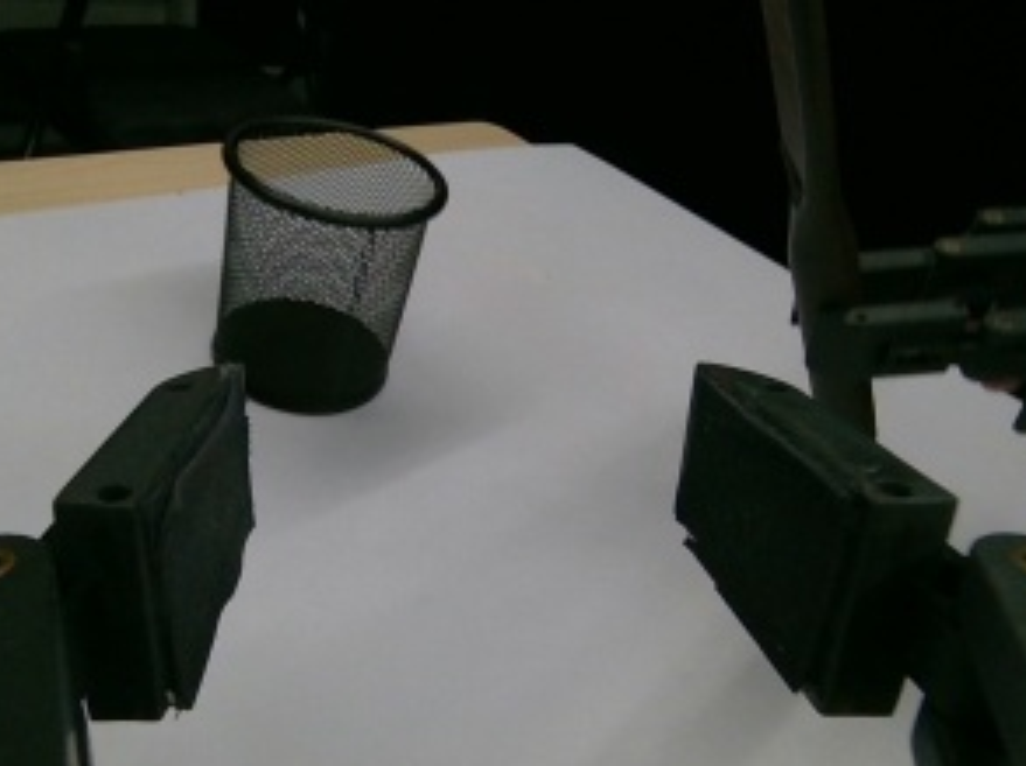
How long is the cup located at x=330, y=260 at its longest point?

12.8 cm

